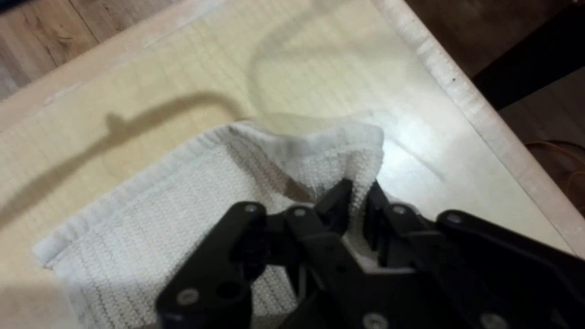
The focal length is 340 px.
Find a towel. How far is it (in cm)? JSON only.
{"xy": [114, 252], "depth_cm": 16.2}
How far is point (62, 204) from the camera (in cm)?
17.0
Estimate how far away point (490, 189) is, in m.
0.186
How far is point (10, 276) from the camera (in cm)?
16.3
